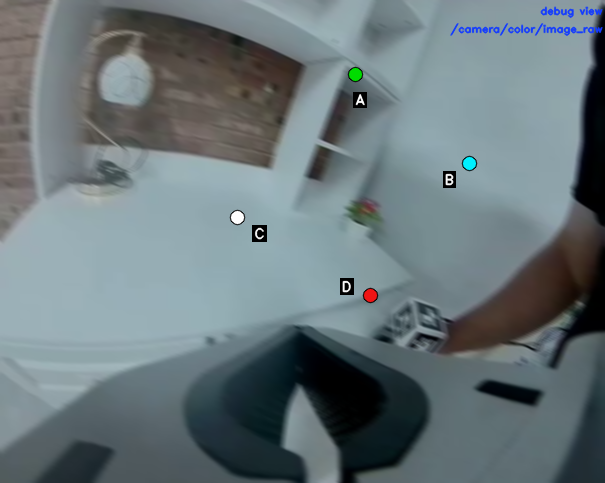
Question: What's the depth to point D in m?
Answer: 0.469 metres

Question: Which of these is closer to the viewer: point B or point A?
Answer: Point A

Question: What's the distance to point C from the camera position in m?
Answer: 0.534 metres

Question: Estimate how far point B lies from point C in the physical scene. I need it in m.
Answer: 0.834 metres

